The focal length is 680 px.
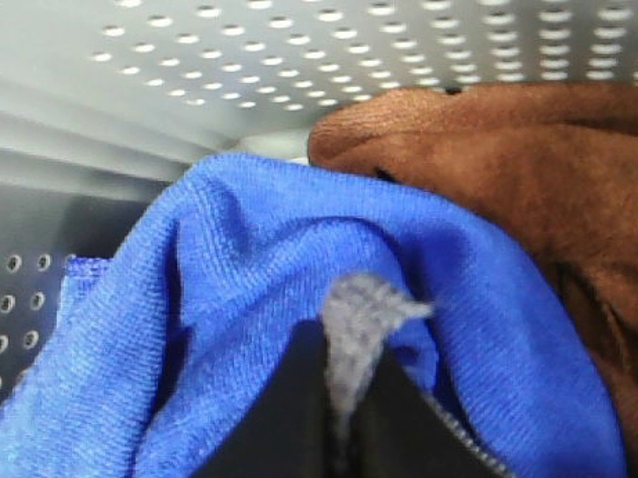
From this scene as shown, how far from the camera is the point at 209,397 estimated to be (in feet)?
0.496

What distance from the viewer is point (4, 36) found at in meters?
0.128

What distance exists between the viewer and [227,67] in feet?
0.522

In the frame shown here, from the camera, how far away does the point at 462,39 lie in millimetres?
142

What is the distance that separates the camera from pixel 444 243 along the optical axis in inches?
5.90

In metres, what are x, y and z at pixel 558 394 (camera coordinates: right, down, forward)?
(0.049, 0.032, 0.143)

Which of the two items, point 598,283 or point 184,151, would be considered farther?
point 184,151

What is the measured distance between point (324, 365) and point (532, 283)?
0.068 meters

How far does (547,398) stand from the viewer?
5.63 inches

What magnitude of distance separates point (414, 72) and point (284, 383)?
9.7 centimetres

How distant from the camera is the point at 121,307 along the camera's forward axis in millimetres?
154

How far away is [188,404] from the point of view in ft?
0.506

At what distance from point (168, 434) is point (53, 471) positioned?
25 mm

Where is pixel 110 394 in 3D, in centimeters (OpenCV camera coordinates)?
(-4.6, 3.4, 15.5)

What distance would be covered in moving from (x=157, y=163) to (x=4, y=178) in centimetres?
5.2

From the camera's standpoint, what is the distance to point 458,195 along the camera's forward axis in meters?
0.167

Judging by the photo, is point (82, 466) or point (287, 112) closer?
point (82, 466)

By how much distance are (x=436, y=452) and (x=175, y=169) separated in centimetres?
16.2

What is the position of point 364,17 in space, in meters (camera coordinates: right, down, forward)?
(0.009, -0.043, 0.130)

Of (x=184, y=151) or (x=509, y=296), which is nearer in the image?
(x=509, y=296)

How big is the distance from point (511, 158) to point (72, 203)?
0.118m
